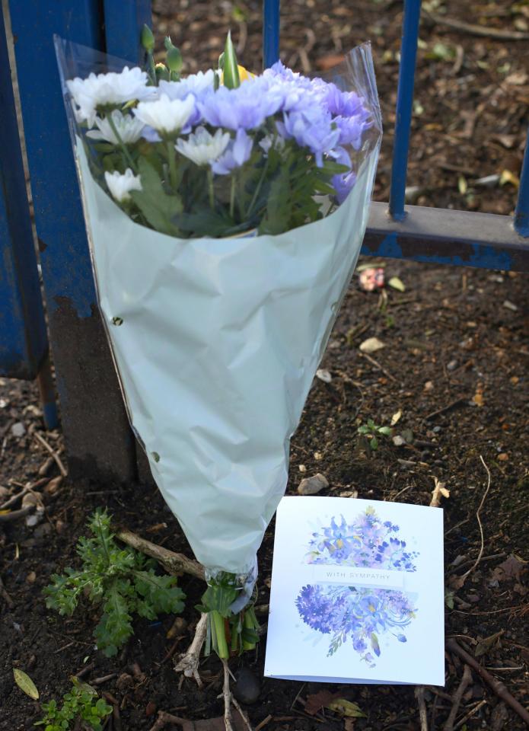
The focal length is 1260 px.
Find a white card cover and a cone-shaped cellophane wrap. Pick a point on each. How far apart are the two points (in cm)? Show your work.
White card cover: at (357, 592), depth ≈ 113.0 cm
Cone-shaped cellophane wrap: at (221, 342), depth ≈ 92.4 cm
Difference in the image plane ≈ 24.8 cm
Depth difference = 113.0 - 92.4 = 20.6 cm
Straight-line distance = sqrt(difference in the image plane^2 + depth difference^2) = sqrt(24.8^2 + 20.6^2) = 32.2 cm
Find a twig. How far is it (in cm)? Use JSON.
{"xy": [480, 525], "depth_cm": 120.9}
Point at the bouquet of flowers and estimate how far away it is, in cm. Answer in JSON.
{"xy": [220, 272], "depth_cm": 89.6}
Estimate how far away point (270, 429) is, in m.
0.964
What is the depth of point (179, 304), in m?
0.919
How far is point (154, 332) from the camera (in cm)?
94.3
